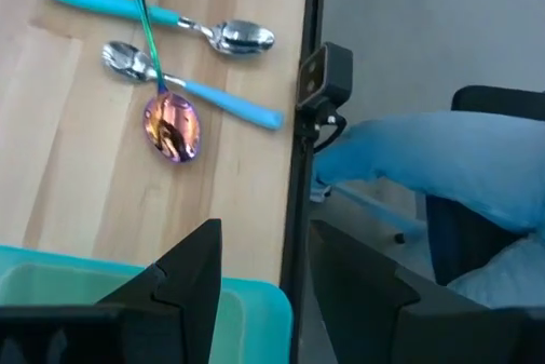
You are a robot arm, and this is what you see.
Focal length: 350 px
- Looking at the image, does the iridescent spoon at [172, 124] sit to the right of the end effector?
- No.
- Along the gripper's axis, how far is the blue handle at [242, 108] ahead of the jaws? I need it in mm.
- 196 millimeters.
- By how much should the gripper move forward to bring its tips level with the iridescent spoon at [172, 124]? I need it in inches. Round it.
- 6 inches.
